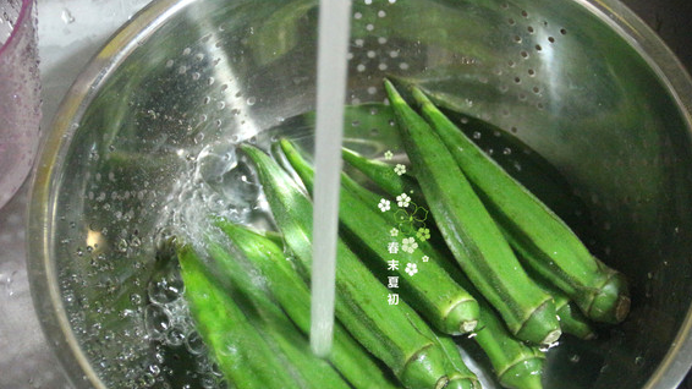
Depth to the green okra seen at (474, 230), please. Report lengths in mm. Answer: It's about 437 mm away.
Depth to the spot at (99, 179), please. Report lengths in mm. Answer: It's about 423 mm away.
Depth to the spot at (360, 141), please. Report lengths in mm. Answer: It's about 487 mm away.
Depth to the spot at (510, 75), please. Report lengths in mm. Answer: It's about 476 mm away.
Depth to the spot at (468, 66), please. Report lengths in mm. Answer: It's about 481 mm away.
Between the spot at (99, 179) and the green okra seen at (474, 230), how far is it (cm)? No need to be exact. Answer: They're about 14 cm apart.
